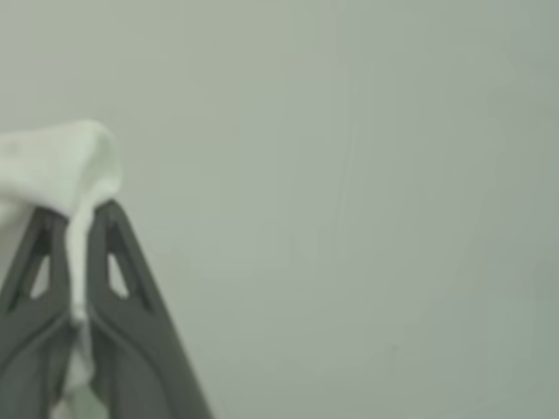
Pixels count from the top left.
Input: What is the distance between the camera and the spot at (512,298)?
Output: approximately 43.0 cm
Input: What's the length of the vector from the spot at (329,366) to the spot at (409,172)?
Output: approximately 12.1 cm
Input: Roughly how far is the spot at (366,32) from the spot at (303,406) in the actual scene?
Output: approximately 21.6 cm
